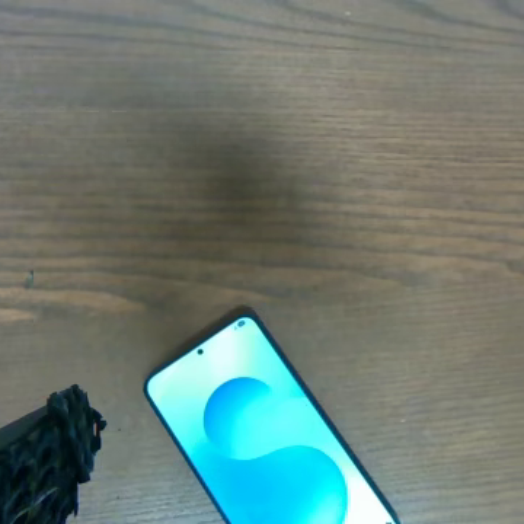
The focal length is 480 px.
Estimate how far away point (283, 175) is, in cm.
32.4
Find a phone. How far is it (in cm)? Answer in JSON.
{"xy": [278, 470], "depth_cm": 25.9}
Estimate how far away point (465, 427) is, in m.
0.290
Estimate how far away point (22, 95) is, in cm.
31.2
